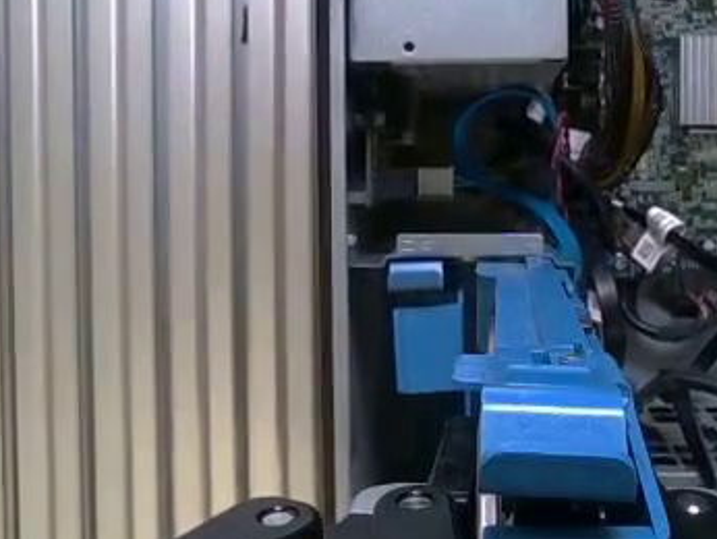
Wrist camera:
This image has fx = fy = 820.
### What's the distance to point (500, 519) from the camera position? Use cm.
Approx. 11.0 cm.

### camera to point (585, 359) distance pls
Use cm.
Approx. 14.1 cm.

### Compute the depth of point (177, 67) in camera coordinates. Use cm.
Approx. 40.6 cm.

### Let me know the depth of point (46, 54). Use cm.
Approx. 41.3 cm.

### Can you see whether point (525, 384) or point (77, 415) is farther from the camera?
Point (77, 415).

